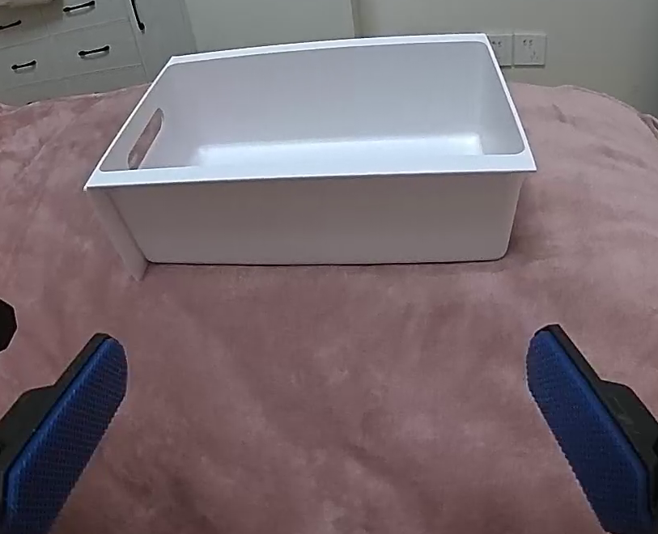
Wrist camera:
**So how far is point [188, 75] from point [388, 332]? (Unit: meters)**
0.289

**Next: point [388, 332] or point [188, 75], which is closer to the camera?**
point [388, 332]

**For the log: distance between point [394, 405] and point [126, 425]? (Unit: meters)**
0.170

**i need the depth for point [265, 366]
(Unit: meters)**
0.308

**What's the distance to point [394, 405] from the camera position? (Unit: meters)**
0.279

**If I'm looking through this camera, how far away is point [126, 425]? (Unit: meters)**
0.295

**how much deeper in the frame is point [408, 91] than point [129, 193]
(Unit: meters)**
0.092

